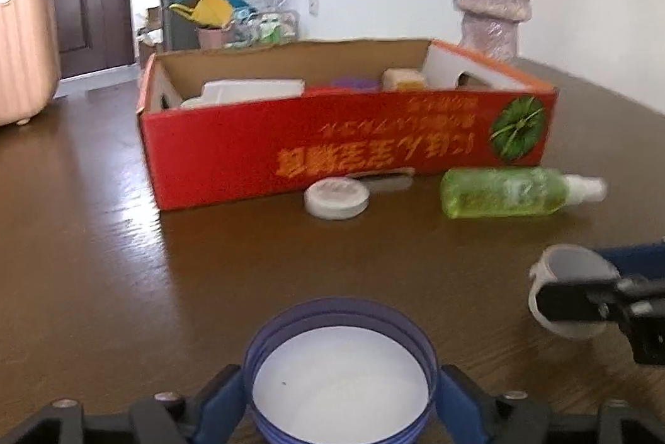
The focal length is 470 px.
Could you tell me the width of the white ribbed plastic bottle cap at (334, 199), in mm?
It's about 42 millimeters across.
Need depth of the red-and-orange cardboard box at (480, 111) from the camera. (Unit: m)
I'd say 0.339 meters.
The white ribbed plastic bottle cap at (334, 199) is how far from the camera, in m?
Its depth is about 0.307 meters.
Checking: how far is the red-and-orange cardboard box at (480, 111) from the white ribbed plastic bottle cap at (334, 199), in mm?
Best guess: 138 millimeters.
